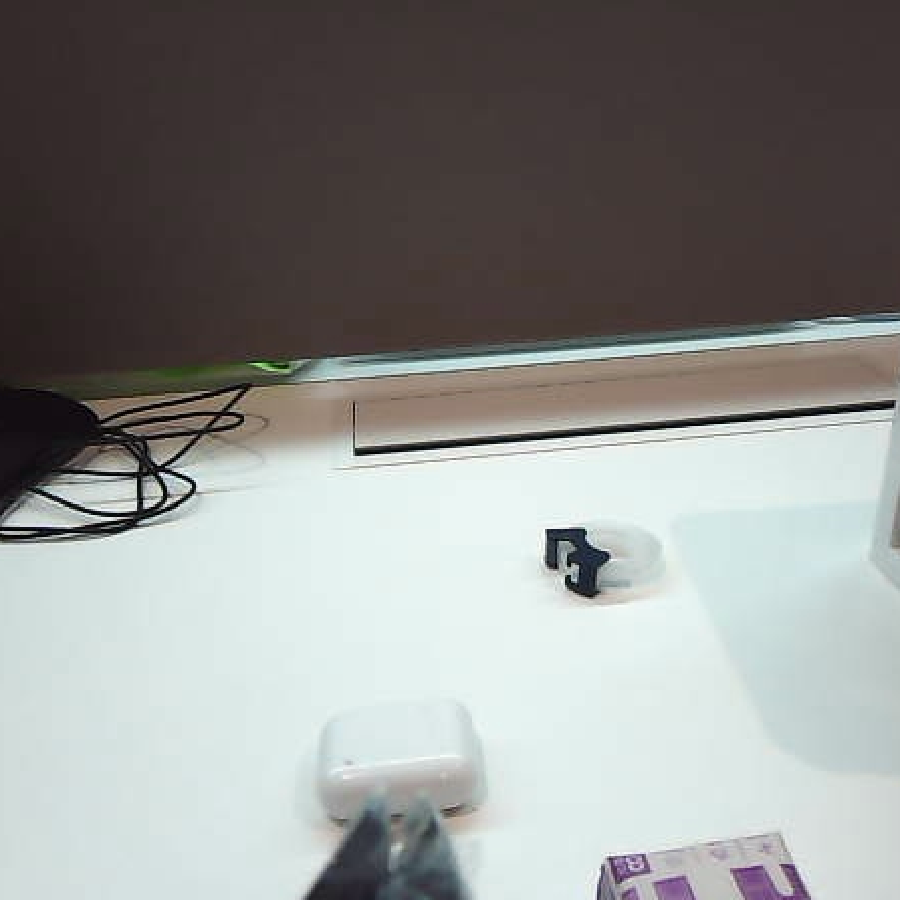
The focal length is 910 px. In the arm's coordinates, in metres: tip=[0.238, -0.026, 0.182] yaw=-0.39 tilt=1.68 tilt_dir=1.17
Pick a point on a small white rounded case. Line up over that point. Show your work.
Small white rounded case: at (400, 759)
Where the gripper would land: below the picture
Error right in the picture ≈ -0.030 m
Error up in the picture ≈ 0.180 m
Picture right, in the arm's axes = (cos(yaw), sin(yaw)) = (cos(-0.39), sin(-0.39)) = (0.925, -0.380)
Picture up, in the arm's axes = (-sin(yaw), cos(yaw)) = (0.380, 0.925)
Move = error right × picture right + error up × picture up = -0.030 × (0.925, -0.380) + 0.180 × (0.380, 0.925) = (0.041, 0.178) m
New position = tip + move = (0.238, -0.026) + (0.041, 0.178) = (0.279, 0.152) m
Length of the move = √(0.041² + 0.178²) = 0.183 m
Lined up before the move (within 0.02 m)? 0.183 ≥ 0.02, so no
